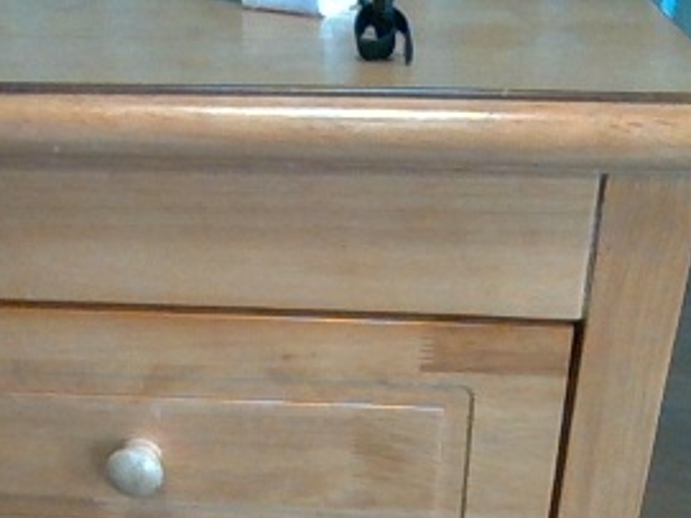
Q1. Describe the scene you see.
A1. A light brown wooden piece of furniture fills most of the view, with a rounded front edge and a panel below that has a round, pale knob. On the top surface there is a small black curved object, and part of something white is visible at the upper edge.

Q2. Is pixel 197,156 nearer the camera than pixel 44,478 is? Reply YES or NO.
A2. YES

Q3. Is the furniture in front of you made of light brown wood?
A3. Yes, it is.

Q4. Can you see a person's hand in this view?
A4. No, there isn't one.

Q5. In this picture, how far from the camera is the point @ 330,445 in inches?
A5. 17.4

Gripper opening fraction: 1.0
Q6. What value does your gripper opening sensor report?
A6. My gripper opening fraction reads 1.0.

Q7. Does pixel 391,42 lie beyond 7 inches of the camera? Reply YES or NO.
A7. YES

